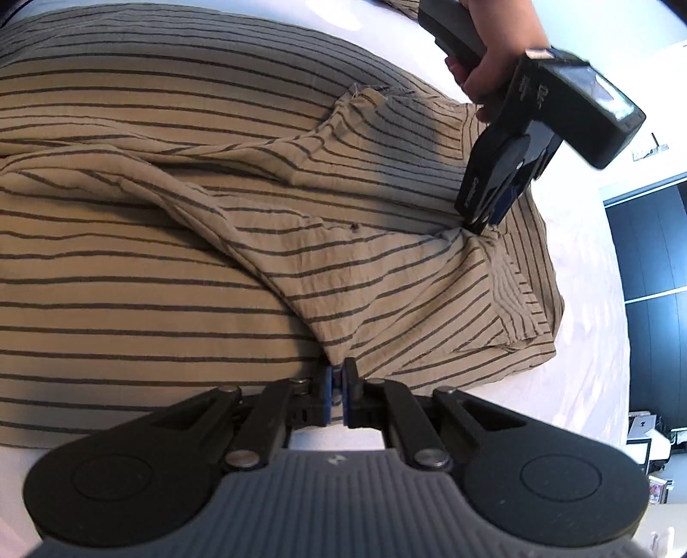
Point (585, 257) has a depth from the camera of 59.5cm.
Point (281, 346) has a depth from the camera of 16.2cm.
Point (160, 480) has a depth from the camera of 4.5cm.
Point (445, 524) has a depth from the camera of 3.8cm.
